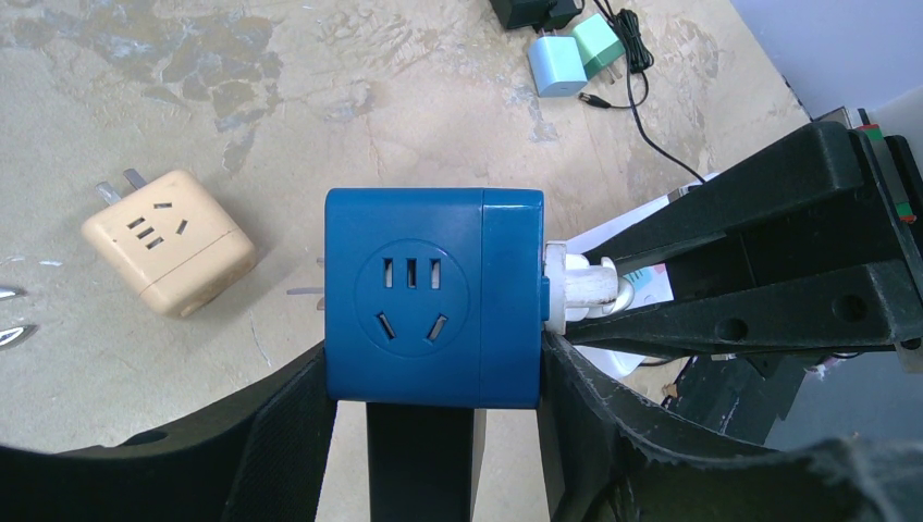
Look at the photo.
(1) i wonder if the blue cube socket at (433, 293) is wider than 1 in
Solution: Yes
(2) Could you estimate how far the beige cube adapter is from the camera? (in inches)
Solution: 9.0 in
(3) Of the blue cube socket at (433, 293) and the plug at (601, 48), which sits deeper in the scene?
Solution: The plug
